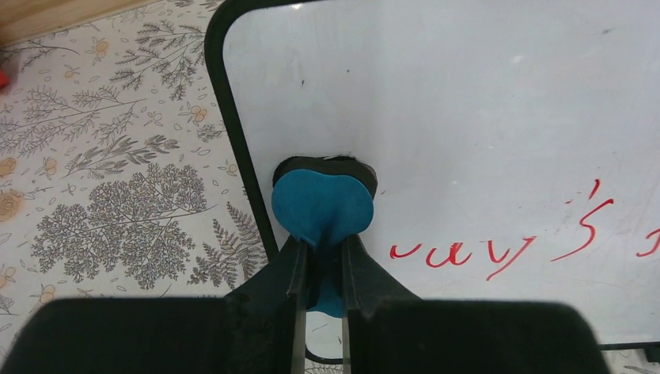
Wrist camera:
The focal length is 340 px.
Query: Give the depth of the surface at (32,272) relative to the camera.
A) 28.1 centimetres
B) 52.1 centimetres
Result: A)
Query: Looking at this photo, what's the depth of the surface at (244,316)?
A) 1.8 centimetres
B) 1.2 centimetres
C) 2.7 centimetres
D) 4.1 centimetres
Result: D)
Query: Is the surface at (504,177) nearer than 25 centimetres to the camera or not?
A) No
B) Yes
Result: B)
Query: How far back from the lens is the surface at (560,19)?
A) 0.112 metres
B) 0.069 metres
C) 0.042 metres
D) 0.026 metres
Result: A)
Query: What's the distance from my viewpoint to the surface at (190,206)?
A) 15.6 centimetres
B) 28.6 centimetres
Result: B)
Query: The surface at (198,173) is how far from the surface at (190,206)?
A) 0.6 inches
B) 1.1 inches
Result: B)
